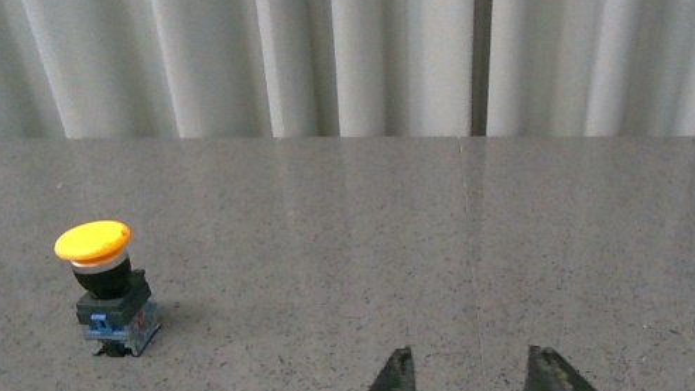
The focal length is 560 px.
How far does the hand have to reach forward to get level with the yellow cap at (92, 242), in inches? 7.4
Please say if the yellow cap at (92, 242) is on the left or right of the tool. left
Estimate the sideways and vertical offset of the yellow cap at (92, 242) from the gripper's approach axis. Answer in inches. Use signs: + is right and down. [-7.1, 3.4]
